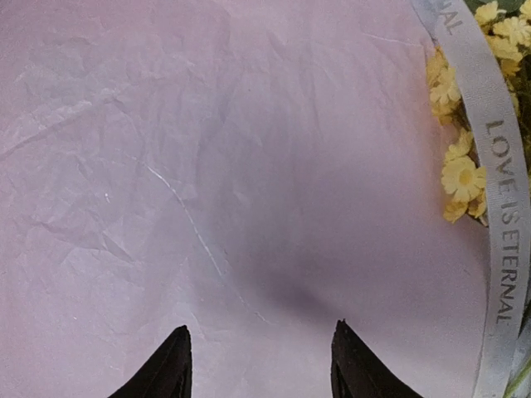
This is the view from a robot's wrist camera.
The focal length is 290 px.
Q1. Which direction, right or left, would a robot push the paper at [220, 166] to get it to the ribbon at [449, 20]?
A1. right

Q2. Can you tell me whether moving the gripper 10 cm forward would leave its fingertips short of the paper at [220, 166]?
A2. No

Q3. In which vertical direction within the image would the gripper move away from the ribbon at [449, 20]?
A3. down

